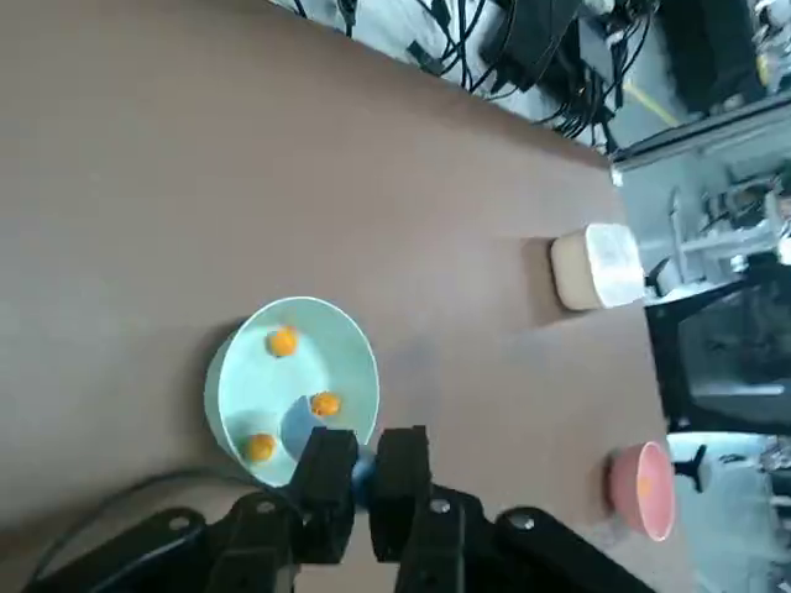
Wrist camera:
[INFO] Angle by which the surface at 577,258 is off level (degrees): 81°
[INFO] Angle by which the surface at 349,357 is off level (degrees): 73°
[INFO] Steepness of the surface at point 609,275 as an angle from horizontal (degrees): 3°
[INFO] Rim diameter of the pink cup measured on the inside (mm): 128 millimeters
